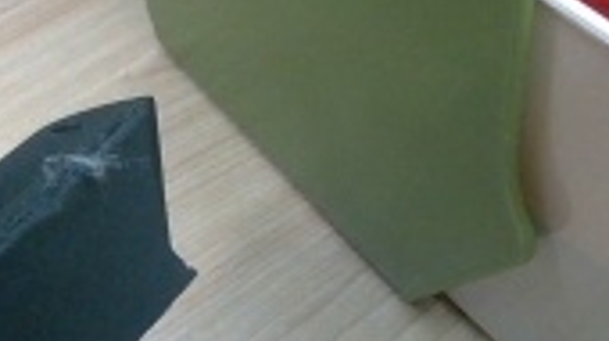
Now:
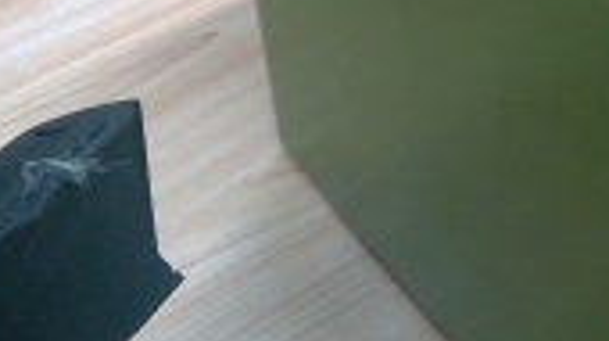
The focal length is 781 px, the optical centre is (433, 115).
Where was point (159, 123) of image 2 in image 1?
[45, 32]
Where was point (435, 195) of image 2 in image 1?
[264, 42]
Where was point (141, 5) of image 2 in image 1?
out of view
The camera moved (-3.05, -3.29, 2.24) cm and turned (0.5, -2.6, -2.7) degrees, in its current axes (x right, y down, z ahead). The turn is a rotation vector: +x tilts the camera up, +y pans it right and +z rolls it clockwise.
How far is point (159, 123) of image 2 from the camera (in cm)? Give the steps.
Match in image 1: (45, 32)
Lens distortion: small
Corrected for the turn = (45, 32) rotated by (-0.5, 2.6, 2.7) degrees = (93, 24)
Parallax in y = 24 - 123 = -99 px
Pixels from centre = 24 - 115 = -91 px
Depth = (focal length * move down - pixels from centre * move ahead) / parallax = (781 * (-3.29) - (-91) * 2.24) / (-99) = (-2569.49 - (-203.84)) / (-99) = -2365.65 / (-99) = 23.9 cm
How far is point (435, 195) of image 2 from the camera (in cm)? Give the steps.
Match in image 1: (264, 42)
Lens distortion: small
Corrected for the turn = (264, 42) rotated by (-0.5, 2.6, 2.7) degrees = (304, 42)
Parallax in y = 42 - 195 = -153 px
Pixels from centre = 42 - 115 = -73 px
Depth = (focal length * move down - pixels from centre * move ahead) / parallax = (781 * (-3.29) - (-73) * 2.24) / (-153) = (-2569.49 - (-163.52)) / (-153) = -2405.97 / (-153) = 15.7 cm
